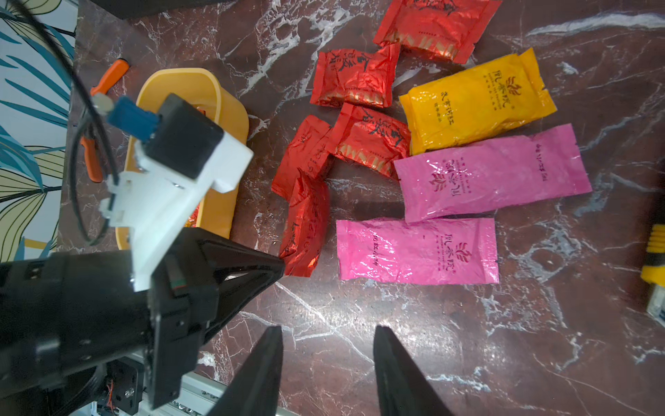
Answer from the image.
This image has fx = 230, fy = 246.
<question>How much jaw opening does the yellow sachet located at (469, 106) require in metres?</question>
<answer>0.056 m.</answer>
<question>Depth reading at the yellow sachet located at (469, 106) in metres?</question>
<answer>0.196 m.</answer>
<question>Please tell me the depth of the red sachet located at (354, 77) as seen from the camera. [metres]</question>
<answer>0.240 m.</answer>
